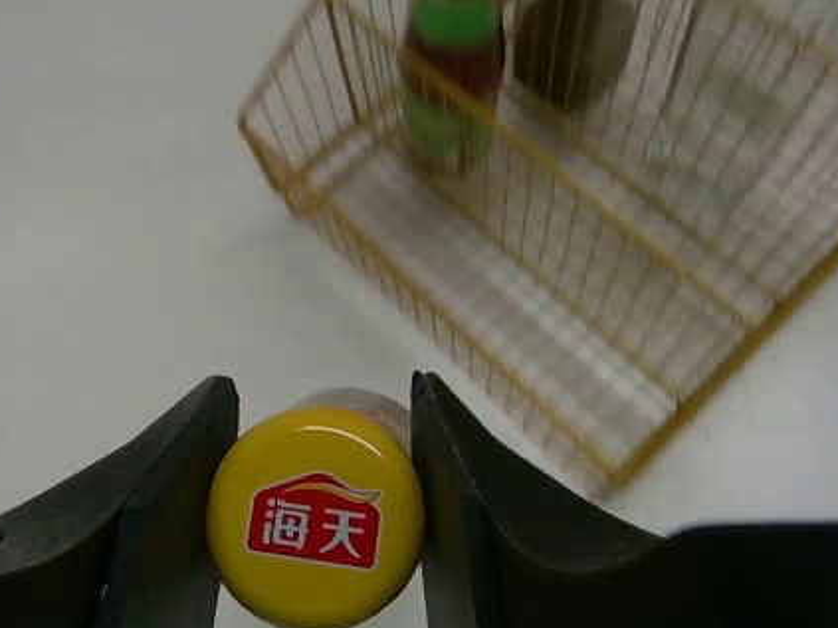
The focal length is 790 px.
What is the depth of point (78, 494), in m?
0.089
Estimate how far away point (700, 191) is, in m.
0.423
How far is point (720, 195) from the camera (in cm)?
41.6
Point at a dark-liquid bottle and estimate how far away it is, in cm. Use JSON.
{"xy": [456, 4], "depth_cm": 32.3}
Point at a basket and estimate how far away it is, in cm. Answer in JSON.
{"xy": [597, 312], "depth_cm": 45.8}
